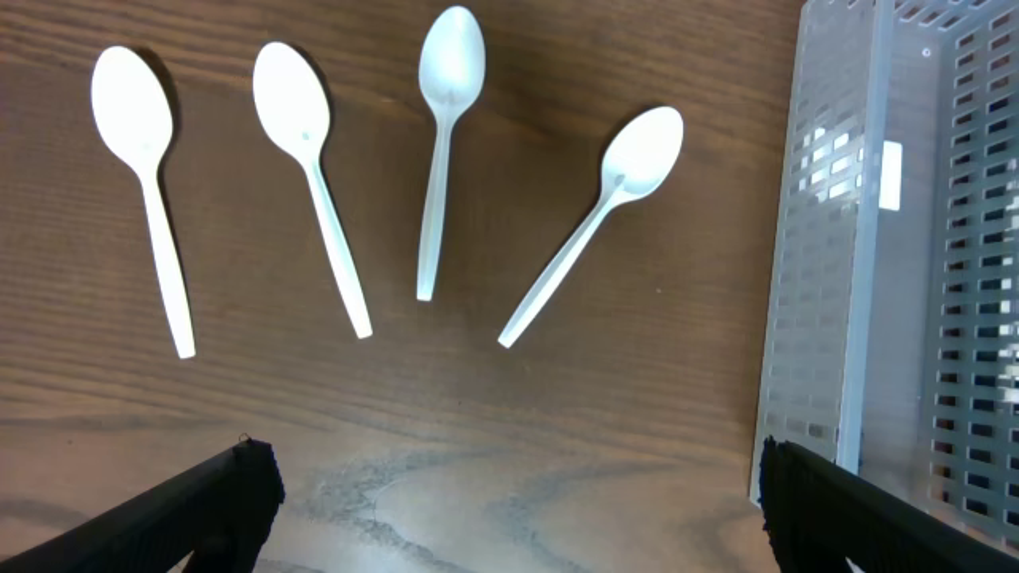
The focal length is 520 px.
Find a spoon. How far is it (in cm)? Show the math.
Pixel: (642, 152)
Endpoints: (500, 343), (675, 110)
Span in the image = √((675 − 500)² + (343 − 110)²) = 291 px
Real span ≈ 17.1 cm
Distance from the camera = focal length × real span ÷ span in the image = 520 × 17.1 ÷ 291 = 30.6 cm
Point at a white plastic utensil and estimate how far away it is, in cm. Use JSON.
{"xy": [129, 96], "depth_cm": 27.8}
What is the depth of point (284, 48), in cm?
28.6
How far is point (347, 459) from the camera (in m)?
0.28
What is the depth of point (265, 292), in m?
0.28
